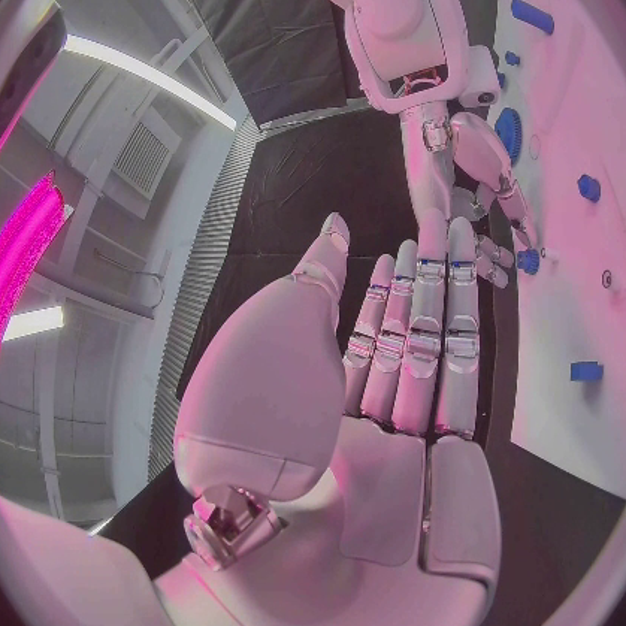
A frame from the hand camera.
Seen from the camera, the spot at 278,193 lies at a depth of 40.1 inches.
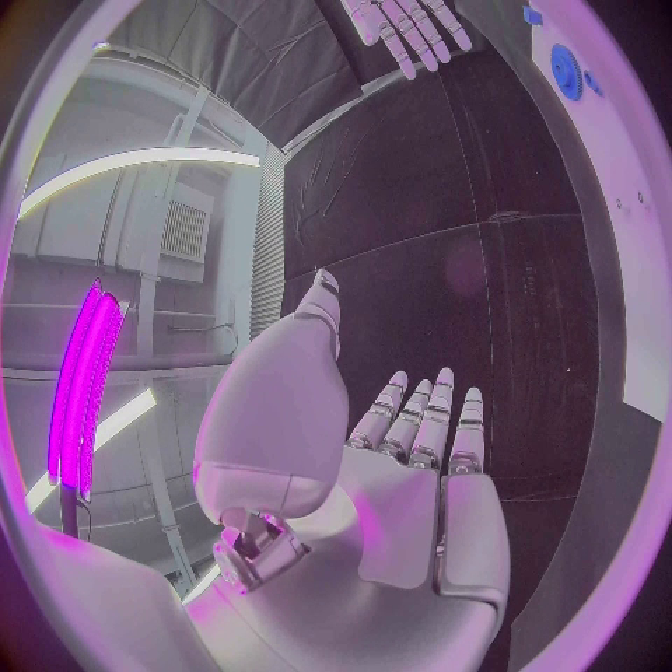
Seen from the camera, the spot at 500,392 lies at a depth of 16.8 inches.
